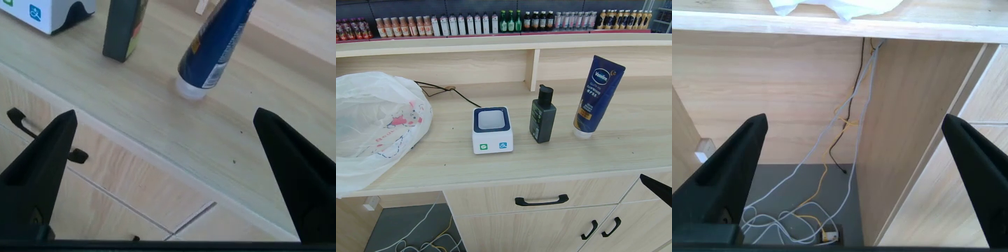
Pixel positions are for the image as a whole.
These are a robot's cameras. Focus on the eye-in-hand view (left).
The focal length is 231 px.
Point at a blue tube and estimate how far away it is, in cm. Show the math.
Location: (214, 42)
Edges: (195, 36), (231, 54)
Apparent size = √((231 − 195)² + (54 − 36)²) = 40 px
Physical size ≈ 4.4 cm
Depth = focal length × physical size / apparent size = 231 × 4.4 / 40 = 25.4 cm
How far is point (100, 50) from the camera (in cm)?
33.8
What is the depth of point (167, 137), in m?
0.274
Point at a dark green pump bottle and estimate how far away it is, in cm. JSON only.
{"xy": [123, 28], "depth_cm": 29.2}
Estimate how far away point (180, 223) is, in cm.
33.3
